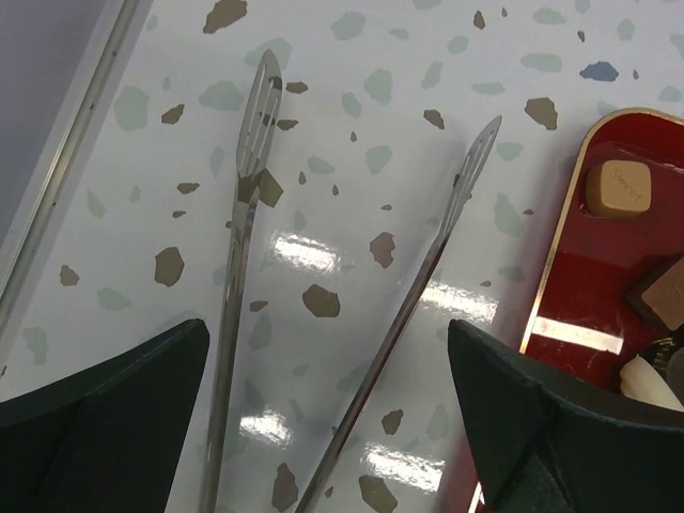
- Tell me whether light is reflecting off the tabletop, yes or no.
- Yes, there are bright reflections on the tabletop.
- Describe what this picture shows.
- Two long, thin utensils with slotted ends lie on a shiny speckled surface between two dark gripper fingers, beside a red tray with a gold rim holding a few small items.
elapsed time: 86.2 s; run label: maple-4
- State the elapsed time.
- The elapsed time is 86.2 s.
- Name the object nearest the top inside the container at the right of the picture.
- a small tan block
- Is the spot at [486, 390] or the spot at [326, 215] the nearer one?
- The spot at [486, 390]
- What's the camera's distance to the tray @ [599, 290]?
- 0.20 metres
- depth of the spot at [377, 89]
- 0.21 metres
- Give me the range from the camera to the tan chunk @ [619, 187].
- 0.19 metres
